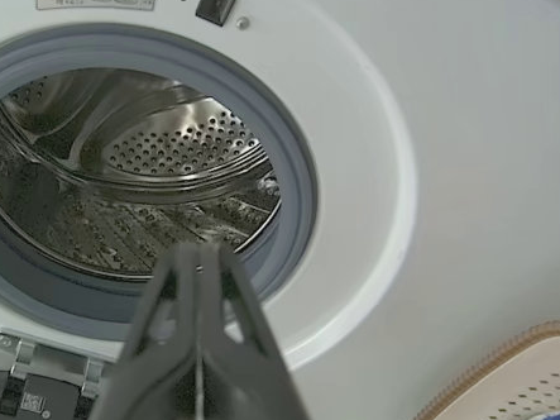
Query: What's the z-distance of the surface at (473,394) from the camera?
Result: 59.0 cm
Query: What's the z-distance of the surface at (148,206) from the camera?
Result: 92.5 cm
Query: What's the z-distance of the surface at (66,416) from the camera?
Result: 59.0 cm
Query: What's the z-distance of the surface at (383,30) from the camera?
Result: 42.5 cm
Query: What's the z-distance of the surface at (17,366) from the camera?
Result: 59.9 cm
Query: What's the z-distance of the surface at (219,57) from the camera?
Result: 44.9 cm
